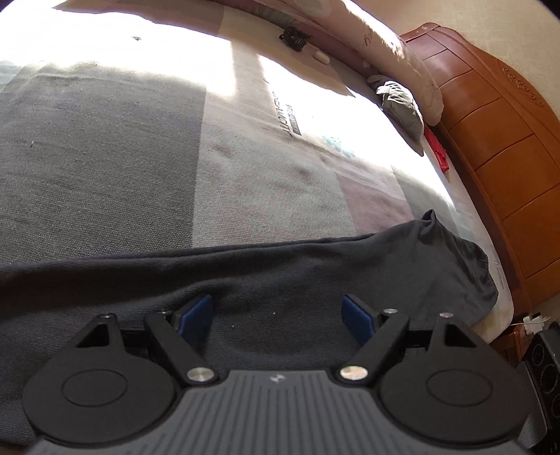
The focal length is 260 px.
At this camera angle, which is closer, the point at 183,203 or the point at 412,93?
the point at 183,203

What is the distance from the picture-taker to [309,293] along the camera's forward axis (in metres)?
0.188

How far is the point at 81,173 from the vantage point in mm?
143

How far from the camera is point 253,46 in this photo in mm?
407

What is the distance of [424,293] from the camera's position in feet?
0.901

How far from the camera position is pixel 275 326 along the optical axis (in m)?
0.164

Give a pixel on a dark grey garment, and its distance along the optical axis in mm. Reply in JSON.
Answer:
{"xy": [315, 266], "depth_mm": 200}

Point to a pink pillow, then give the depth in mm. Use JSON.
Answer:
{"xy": [392, 42], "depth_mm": 693}

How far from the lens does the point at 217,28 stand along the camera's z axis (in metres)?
0.382

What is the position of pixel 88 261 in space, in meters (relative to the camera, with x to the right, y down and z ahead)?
(-0.103, 0.013, 0.115)

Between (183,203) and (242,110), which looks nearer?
(183,203)

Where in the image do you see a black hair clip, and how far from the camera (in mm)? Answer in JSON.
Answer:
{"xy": [294, 37], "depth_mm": 512}

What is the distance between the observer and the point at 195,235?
173mm

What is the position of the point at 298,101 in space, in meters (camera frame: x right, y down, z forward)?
(0.033, -0.211, 0.368)

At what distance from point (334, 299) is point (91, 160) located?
0.215m

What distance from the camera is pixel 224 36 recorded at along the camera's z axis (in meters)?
0.371

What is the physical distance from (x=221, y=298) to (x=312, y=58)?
66.7 cm

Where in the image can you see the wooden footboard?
[497, 146]

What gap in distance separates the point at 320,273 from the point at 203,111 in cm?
19.1

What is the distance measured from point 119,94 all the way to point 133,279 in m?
0.185

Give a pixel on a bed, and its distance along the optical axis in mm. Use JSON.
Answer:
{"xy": [105, 158], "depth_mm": 157}

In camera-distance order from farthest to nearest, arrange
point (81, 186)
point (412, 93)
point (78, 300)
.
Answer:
point (412, 93) → point (81, 186) → point (78, 300)
